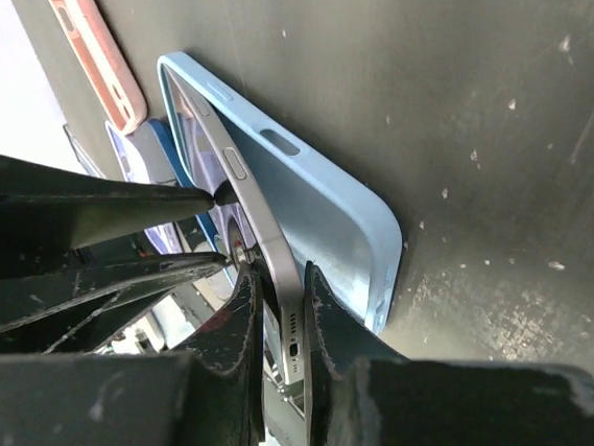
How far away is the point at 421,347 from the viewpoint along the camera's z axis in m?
0.150

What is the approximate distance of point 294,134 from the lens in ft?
0.495

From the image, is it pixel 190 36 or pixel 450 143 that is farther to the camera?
pixel 190 36

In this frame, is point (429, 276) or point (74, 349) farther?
point (74, 349)

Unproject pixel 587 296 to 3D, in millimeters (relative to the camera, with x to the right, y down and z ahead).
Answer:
(64, 16, 89)

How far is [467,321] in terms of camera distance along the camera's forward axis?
0.406ft

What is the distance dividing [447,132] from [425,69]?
0.051ft

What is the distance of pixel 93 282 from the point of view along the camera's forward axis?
0.143m

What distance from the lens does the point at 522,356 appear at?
112mm

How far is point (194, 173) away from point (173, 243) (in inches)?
6.84

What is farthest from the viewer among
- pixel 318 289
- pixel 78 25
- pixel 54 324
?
pixel 78 25

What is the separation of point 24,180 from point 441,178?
0.139 meters

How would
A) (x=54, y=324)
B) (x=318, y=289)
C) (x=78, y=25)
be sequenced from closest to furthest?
(x=318, y=289), (x=54, y=324), (x=78, y=25)

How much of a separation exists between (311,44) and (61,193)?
0.339 feet

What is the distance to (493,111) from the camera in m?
0.086

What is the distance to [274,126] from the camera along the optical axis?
0.147 m

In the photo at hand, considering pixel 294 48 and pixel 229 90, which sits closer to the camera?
pixel 294 48

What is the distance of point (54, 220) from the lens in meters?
0.156

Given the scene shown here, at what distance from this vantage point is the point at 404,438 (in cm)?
3.1

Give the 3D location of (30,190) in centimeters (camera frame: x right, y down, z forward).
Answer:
(-9.4, -1.1, 14.4)

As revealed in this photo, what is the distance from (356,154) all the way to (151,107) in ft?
0.631

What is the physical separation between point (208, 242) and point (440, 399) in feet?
0.897

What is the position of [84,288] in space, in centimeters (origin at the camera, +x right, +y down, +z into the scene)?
(-7.3, 2.3, 14.1)
